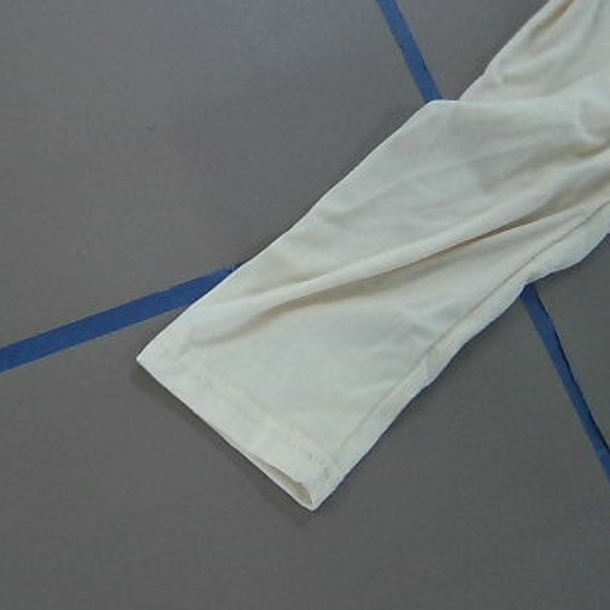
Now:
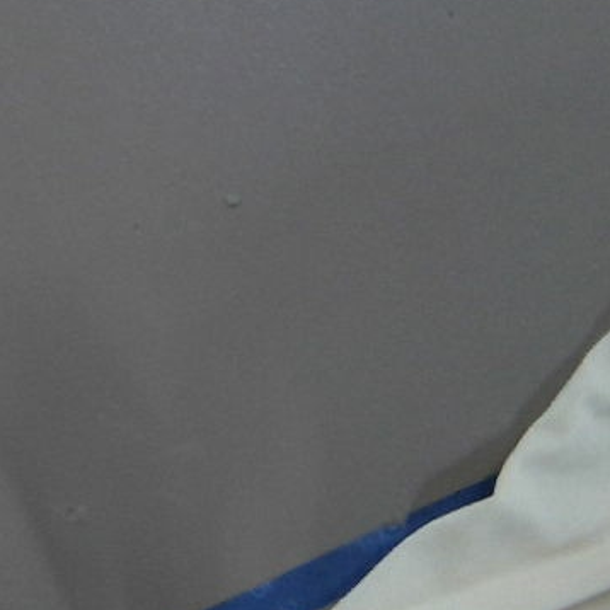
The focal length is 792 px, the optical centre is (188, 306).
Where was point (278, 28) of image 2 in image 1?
[168, 54]
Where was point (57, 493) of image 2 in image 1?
[68, 244]
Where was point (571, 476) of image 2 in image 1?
[312, 247]
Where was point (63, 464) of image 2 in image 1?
[71, 232]
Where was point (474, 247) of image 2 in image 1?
[264, 148]
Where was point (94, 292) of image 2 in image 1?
[85, 162]
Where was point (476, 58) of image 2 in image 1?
[264, 66]
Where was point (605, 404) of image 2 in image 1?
[331, 216]
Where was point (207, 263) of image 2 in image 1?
[135, 151]
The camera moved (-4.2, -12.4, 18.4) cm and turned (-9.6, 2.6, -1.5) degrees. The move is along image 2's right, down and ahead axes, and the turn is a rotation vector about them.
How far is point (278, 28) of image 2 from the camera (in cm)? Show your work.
Match in image 1: (168, 54)
Lens distortion: small
With the camera's turn undone = (168, 54) rotated by (9.6, -2.6, 1.5) degrees = (138, -104)
Disparity in x = 138 - 278 = -140 px
Pixels from centre = 138 - 188 = -50 px
Depth = (focal length * move right - pixels from centre * move ahead) / disparity = (792 * (-4.2) - (-50) * 18.4) / (-140) = (-3326.4 - (-920)) / (-140) = -2406.4 / (-140) = 17.2 cm
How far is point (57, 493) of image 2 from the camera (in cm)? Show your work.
Match in image 1: (68, 244)
Lens distortion: small
With the camera's turn undone = (68, 244) rotated by (9.6, -2.6, 1.5) degrees = (30, 103)
Disparity in y = 103 - 493 = -390 px
Pixels from centre = 103 - 306 = -203 px
Depth = (focal length * move down - pixels from centre * move ahead) / disparity = (792 * (-12.4) - (-203) * 18.4) / (-390) = (-9820.8 - (-3735.2)) / (-390) = -6085.6 / (-390) = 15.6 cm
